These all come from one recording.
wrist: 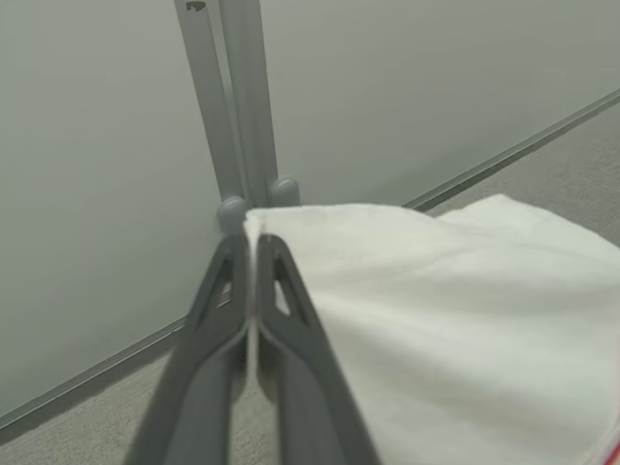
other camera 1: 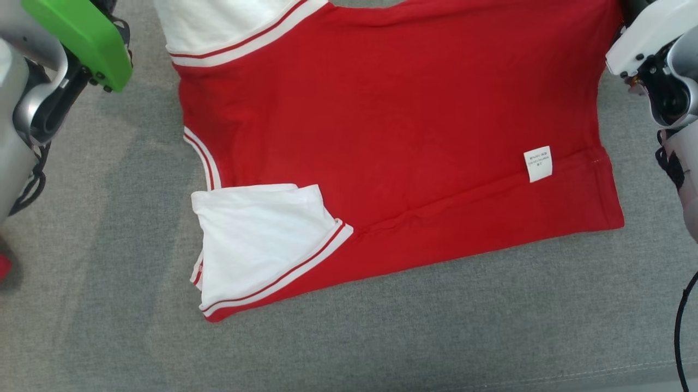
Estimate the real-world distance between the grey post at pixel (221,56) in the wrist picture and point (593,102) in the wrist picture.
0.684 m
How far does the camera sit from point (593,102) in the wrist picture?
0.886 m
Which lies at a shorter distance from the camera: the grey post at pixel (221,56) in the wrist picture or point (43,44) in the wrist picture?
point (43,44) in the wrist picture
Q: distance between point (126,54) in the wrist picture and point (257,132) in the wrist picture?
0.171 m
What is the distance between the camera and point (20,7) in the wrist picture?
0.354 m
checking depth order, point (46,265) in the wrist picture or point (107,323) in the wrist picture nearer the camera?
point (46,265) in the wrist picture
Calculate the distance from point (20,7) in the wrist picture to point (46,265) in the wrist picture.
0.257 m
